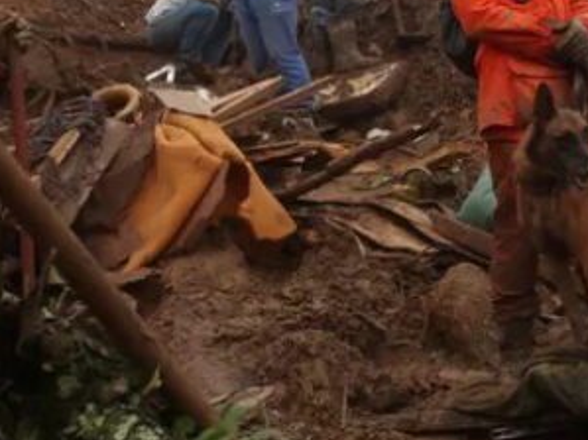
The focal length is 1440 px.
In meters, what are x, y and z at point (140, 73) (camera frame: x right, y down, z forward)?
(-1.23, -1.19, 11.83)

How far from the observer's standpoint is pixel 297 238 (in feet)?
24.6

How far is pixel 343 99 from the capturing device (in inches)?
394

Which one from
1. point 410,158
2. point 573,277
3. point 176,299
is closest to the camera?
point 573,277

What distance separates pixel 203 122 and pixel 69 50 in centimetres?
526

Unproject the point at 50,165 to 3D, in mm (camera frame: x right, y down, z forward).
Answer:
(-1105, -250, 6757)

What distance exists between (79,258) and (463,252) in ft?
15.4

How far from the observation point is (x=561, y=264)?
219 inches

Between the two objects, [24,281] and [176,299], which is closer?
[24,281]

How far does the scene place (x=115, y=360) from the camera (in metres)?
3.25

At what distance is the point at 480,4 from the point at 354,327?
182cm

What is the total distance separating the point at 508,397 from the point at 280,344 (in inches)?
50.7

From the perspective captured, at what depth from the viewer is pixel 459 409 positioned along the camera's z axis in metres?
5.59

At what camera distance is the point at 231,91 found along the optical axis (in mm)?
10259

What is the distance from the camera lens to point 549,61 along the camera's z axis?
566cm

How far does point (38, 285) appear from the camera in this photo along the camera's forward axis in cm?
319

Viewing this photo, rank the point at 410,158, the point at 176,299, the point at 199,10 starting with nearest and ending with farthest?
the point at 176,299 → the point at 410,158 → the point at 199,10

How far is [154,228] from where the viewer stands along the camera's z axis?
6.98 meters

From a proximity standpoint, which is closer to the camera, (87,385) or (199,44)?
(87,385)

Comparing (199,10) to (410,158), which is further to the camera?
(199,10)

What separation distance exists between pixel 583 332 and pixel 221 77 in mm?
5782

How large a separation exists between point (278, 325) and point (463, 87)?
540 cm

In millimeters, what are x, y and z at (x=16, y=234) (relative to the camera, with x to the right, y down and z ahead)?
(-615, 31, 3324)
